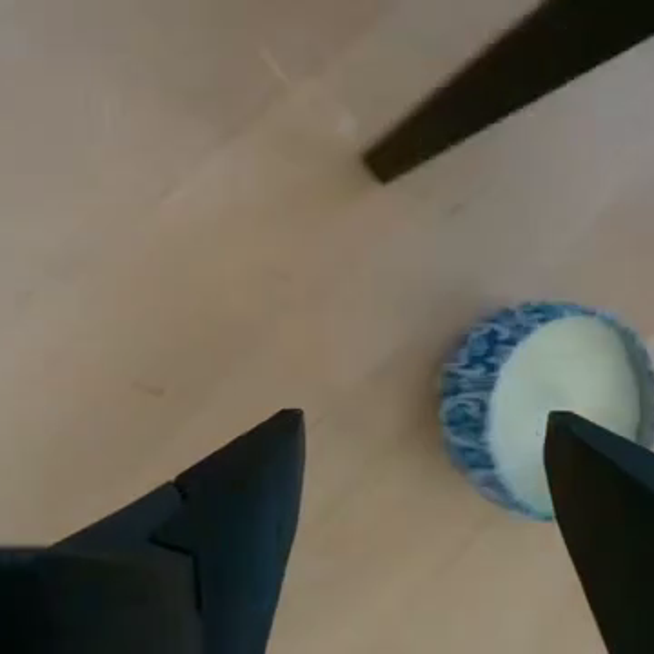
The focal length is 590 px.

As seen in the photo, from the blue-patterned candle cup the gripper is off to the left.
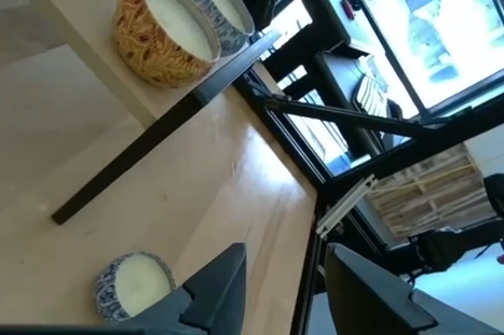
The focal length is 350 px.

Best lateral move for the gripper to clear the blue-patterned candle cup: right.
